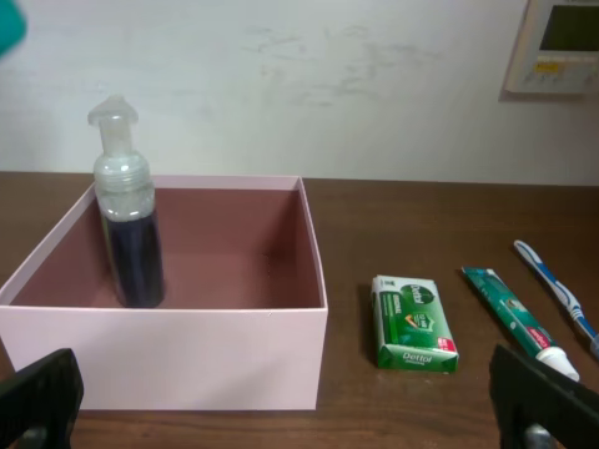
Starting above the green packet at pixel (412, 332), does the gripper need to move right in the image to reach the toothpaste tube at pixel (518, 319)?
yes
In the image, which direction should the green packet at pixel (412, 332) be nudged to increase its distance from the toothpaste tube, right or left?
left
